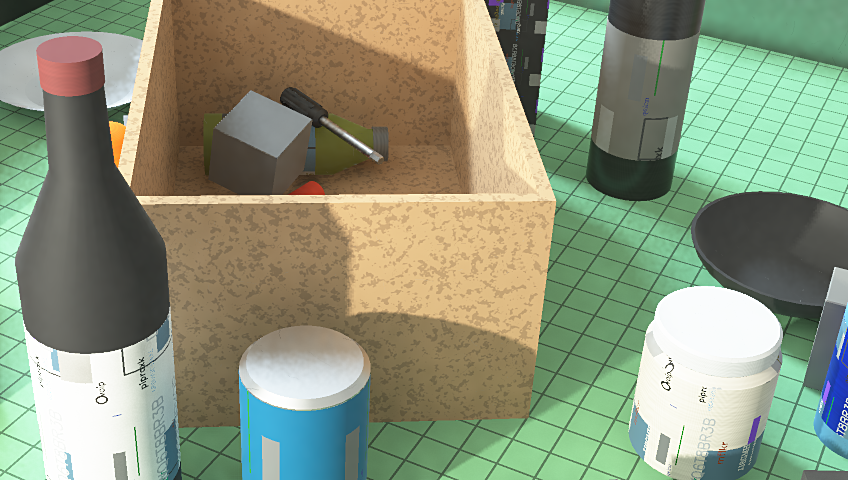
Estimate the camera's range to the cube located at (259,147). Answer in metres.
0.974
What's the distance from my viewpoint to point (183,295)? Answer in metres.
0.770
Which lies at the greater depth: point (67,256) or the jar located at (705,384)?
jar located at (705,384)
Judge whether point (579,123) lies more than 0.51 meters away from the camera. Reply YES or NO.
YES
Can you measure the cube located at (259,147) to the bottle located at (95,293)? Answer in metres.
0.361
Under 0.5 meters from the camera, the bowl located at (774,248)? Reply YES or NO.
NO
